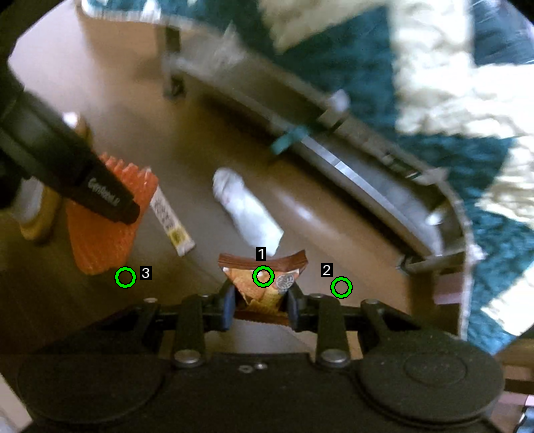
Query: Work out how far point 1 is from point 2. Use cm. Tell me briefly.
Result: Close to 30.8 cm.
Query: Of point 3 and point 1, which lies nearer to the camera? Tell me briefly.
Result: Point 1 sits closer.
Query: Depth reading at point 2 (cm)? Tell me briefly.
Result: Around 40.0 cm.
